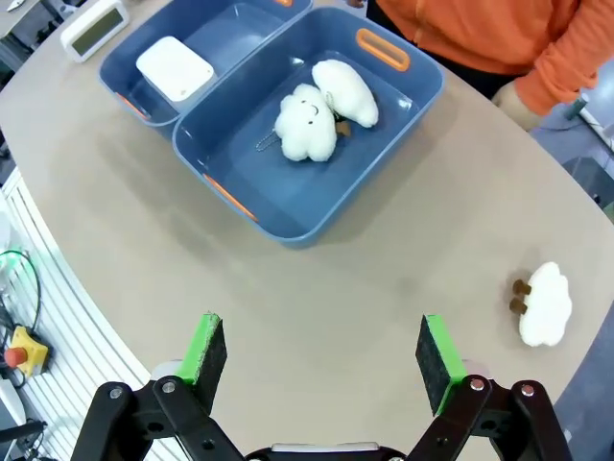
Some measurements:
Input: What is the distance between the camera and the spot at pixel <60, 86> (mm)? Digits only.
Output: 509
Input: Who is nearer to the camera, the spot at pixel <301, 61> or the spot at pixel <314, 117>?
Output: spot at pixel <314, 117>
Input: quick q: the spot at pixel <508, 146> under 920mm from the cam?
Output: yes
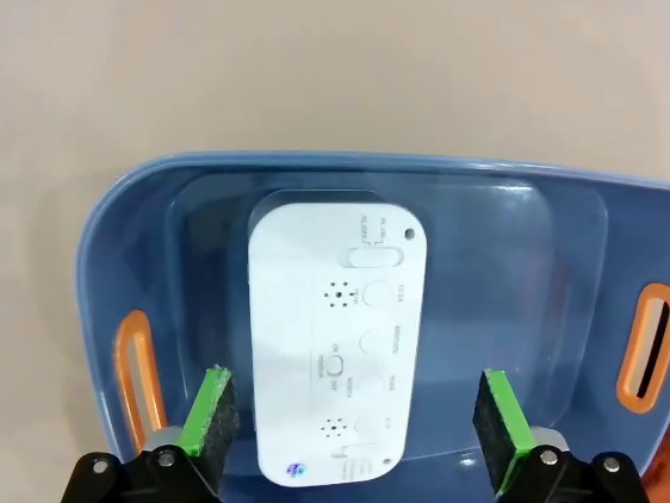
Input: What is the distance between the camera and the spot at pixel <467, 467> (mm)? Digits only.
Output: 246
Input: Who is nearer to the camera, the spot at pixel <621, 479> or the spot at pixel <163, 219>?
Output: spot at pixel <621, 479>
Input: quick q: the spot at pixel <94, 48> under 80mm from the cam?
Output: no
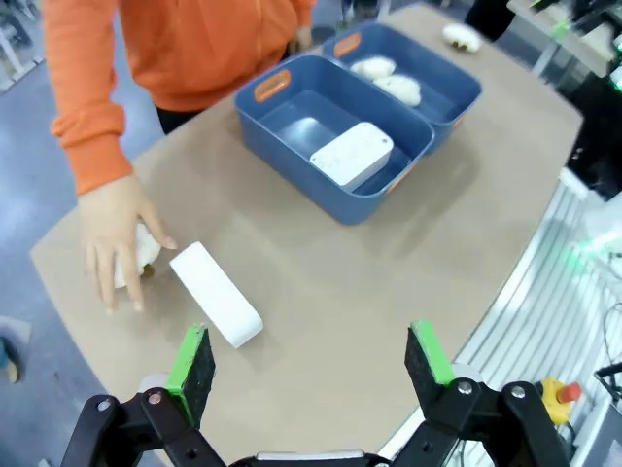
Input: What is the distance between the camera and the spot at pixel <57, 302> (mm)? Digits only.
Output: 444
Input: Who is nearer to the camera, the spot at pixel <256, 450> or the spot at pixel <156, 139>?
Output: spot at pixel <256, 450>
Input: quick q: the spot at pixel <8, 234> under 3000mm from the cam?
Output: yes
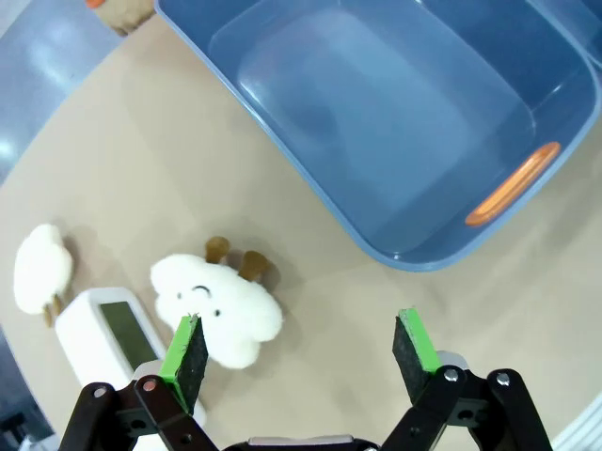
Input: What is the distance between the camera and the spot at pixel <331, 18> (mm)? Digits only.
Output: 262
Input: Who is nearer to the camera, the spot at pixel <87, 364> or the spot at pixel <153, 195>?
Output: spot at pixel <87, 364>
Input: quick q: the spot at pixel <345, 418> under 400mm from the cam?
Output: yes
